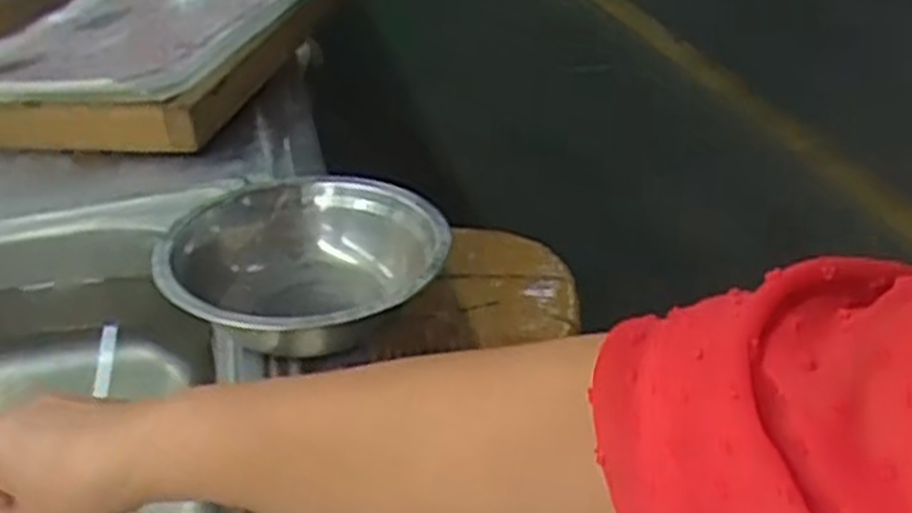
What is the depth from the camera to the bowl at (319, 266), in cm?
55.6
